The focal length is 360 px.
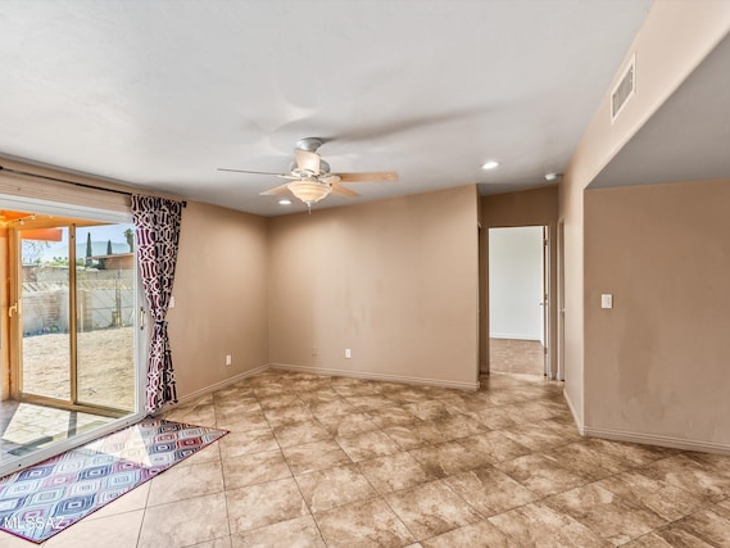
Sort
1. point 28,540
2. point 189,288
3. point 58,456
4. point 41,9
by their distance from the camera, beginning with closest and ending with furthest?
point 41,9, point 28,540, point 58,456, point 189,288

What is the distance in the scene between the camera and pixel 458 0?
4.40 ft

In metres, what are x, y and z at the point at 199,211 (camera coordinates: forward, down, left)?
(4.44, -0.78, 2.06)

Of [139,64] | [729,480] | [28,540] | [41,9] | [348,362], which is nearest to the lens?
[41,9]

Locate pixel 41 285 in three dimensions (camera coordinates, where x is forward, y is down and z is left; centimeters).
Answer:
(311, 10, 283)

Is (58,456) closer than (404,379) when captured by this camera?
Yes

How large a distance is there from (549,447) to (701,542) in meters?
1.08

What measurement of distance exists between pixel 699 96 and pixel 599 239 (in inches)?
73.2

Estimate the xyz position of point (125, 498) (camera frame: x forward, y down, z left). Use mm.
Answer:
(2377, 1499, 1603)

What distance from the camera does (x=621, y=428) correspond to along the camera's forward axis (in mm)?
3078

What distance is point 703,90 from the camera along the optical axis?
1.39 m

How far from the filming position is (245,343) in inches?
202

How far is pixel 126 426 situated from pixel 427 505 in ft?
10.1

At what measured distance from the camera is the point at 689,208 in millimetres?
2905

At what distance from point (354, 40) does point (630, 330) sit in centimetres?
314

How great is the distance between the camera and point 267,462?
2.80 m

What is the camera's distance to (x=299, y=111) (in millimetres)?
2166

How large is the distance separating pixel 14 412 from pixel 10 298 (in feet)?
3.20

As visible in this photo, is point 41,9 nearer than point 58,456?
Yes

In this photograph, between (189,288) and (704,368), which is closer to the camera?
(704,368)

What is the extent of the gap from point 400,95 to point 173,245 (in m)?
3.15

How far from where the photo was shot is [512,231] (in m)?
7.84

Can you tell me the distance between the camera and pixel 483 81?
1933 millimetres
